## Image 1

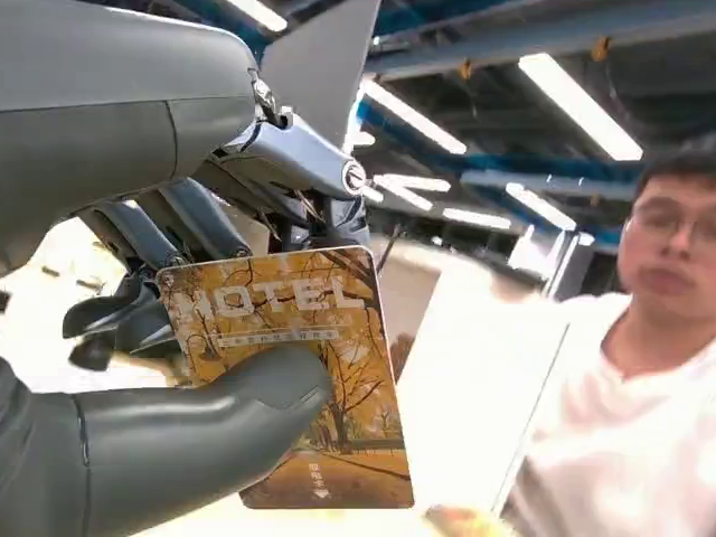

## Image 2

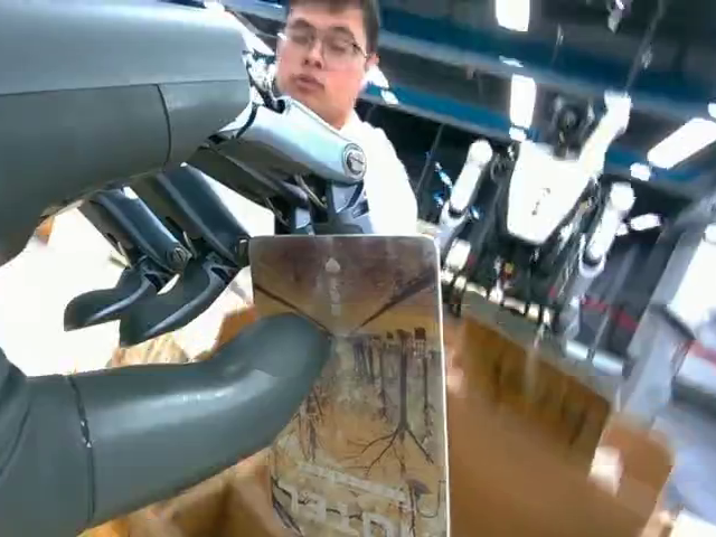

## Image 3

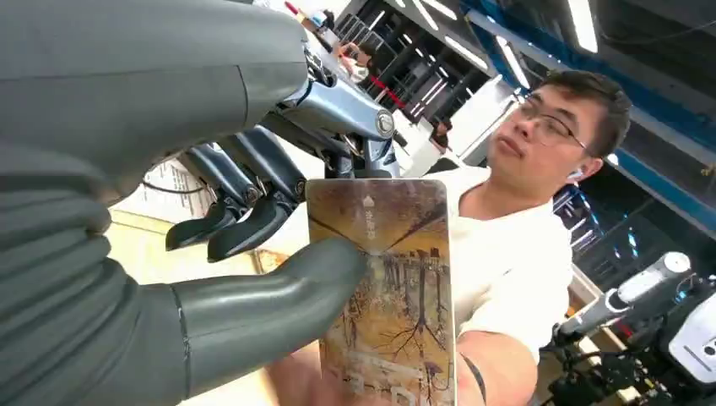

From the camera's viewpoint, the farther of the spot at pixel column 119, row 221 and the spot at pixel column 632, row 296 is the spot at pixel column 632, row 296.
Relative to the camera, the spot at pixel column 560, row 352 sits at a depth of 169.3 cm.
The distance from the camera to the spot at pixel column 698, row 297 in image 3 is 135.7 cm.
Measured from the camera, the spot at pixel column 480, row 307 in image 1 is 45.6 cm away.
